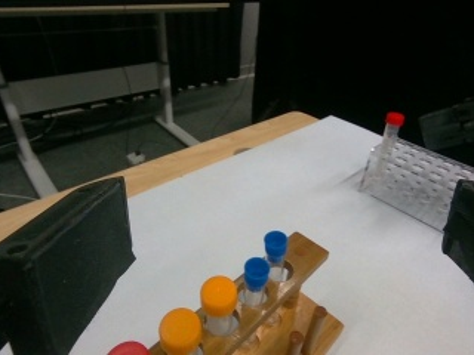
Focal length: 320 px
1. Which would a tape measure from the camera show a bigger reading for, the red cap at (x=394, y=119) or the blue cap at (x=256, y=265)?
the red cap
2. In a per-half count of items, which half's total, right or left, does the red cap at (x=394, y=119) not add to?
left
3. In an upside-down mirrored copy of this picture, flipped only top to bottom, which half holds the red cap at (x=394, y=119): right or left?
right
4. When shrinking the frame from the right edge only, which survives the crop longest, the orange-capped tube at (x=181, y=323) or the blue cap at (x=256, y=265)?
the orange-capped tube
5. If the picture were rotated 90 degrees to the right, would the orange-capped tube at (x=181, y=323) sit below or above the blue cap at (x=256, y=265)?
above
